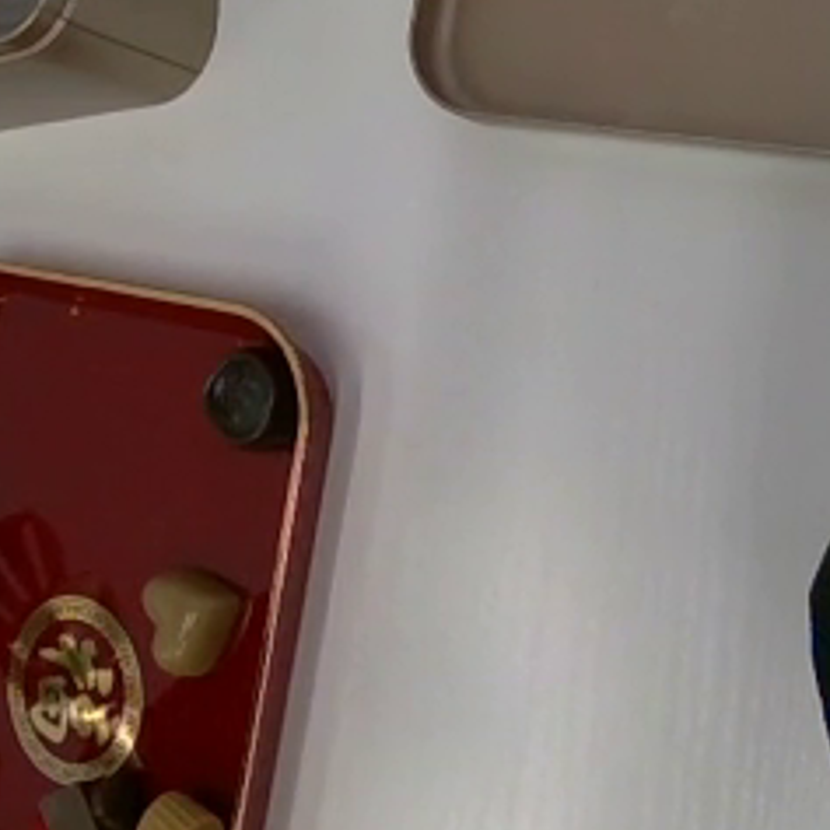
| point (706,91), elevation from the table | 0 centimetres |
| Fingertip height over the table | 17 centimetres |
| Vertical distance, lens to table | 29 centimetres |
